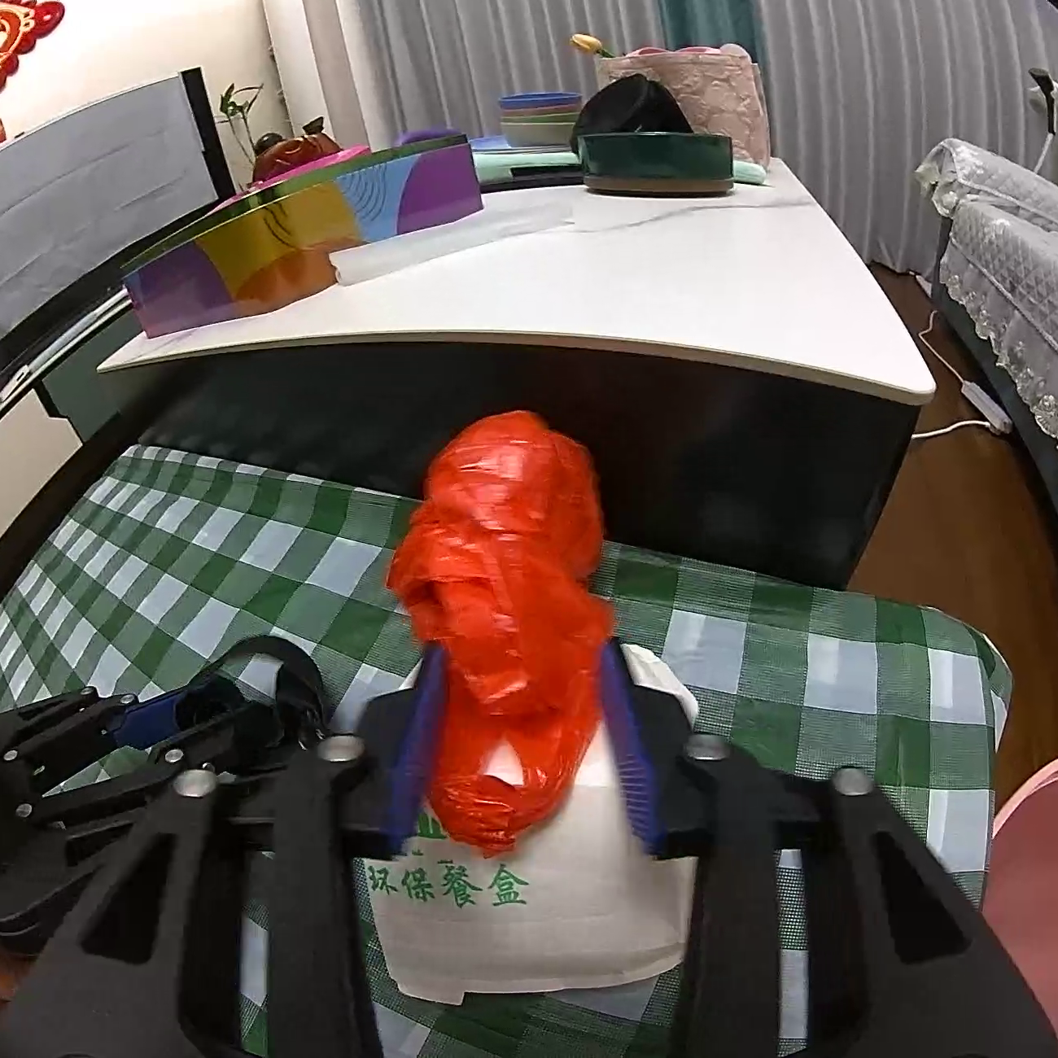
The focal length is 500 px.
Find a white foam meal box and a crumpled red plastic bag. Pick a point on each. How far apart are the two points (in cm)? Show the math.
White foam meal box: at (523, 904), depth ≈ 9.8 cm
Crumpled red plastic bag: at (507, 587), depth ≈ 12.0 cm
Difference in the image plane ≈ 7.8 cm
Depth difference = 12.0 - 9.8 = 2.2 cm
Straight-line distance = sqrt(difference in the image plane^2 + depth difference^2) = sqrt(7.8^2 + 2.2^2) = 8.1 cm
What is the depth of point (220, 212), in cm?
20.5
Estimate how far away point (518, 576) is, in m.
0.12
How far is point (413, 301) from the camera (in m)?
0.20
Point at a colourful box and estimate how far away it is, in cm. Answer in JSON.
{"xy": [295, 237], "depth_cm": 22.6}
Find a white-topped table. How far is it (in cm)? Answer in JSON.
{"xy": [605, 310], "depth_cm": 16.3}
